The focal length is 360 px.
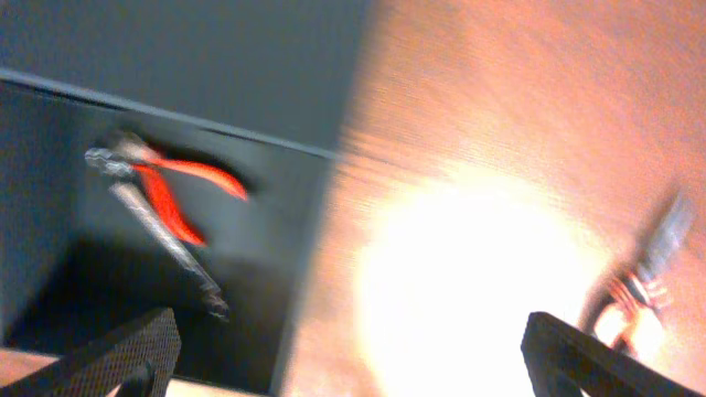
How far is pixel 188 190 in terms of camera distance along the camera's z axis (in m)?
0.285

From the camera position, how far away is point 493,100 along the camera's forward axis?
264 mm

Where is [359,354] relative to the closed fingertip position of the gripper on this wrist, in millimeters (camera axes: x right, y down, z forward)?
(9, 115, 245)

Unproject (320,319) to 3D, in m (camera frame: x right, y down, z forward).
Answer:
(-0.027, 0.112, 0.327)

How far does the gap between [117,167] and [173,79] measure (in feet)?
0.427

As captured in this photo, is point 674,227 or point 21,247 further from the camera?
point 674,227

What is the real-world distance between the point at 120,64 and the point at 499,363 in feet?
1.263

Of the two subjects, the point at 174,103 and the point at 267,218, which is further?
the point at 267,218

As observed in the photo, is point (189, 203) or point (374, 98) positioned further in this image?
point (189, 203)

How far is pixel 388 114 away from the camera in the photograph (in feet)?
0.878

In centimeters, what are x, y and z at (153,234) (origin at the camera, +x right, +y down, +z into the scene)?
(-16.3, 3.1, 29.7)

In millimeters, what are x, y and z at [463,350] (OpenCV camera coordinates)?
(108, 145, 339)

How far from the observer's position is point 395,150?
27.7cm

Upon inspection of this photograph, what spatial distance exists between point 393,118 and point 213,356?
0.746 ft

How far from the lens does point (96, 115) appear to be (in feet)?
0.874

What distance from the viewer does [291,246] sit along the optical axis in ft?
0.987

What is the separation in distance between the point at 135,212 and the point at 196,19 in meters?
0.171

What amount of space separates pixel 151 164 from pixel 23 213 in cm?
8.3

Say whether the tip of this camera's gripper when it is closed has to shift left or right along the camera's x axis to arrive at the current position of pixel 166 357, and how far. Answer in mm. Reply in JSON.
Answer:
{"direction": "left", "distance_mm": 47}

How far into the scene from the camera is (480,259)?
0.307 m

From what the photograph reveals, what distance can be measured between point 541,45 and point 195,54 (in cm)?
22.9

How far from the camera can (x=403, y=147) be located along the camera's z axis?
27.6 cm

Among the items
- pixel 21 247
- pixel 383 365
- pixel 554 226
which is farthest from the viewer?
pixel 383 365

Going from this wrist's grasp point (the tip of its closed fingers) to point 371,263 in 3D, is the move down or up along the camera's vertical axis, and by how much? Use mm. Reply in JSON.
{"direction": "down", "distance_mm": 22}

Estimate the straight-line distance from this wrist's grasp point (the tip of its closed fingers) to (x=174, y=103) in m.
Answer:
0.156

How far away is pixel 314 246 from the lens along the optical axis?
297 millimetres

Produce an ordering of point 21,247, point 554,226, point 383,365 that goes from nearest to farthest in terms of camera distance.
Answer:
1. point 21,247
2. point 554,226
3. point 383,365
